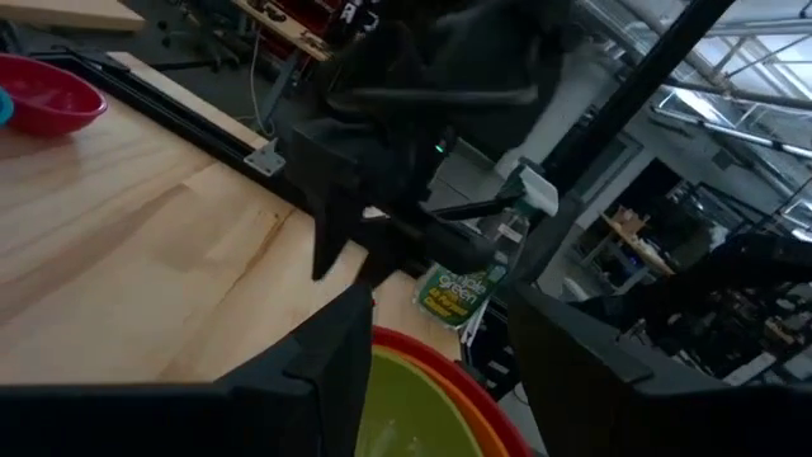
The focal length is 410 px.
Expressed in the hand's own frame, the displacement to the orange bowl at pixel (486, 438) is 56 millimeters to the right, 231 millimeters down and 174 millimeters forward.
